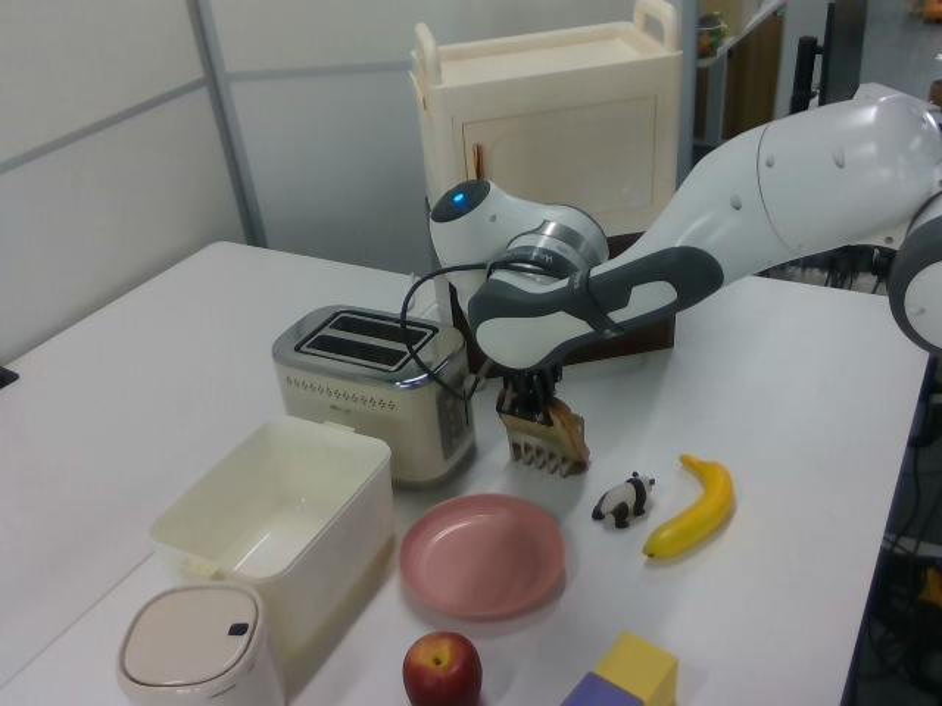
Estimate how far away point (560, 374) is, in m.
1.120
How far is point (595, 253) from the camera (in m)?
0.879
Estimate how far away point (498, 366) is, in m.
1.042
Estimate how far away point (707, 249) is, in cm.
71.2
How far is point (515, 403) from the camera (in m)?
1.061
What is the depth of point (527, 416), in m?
1.074
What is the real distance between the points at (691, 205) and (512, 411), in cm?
39.9
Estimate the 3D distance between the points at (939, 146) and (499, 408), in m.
0.558
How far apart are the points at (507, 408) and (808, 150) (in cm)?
49.5
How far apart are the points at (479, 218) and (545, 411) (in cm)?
31.9
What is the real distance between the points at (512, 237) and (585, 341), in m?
0.145
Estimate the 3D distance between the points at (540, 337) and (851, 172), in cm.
29.6
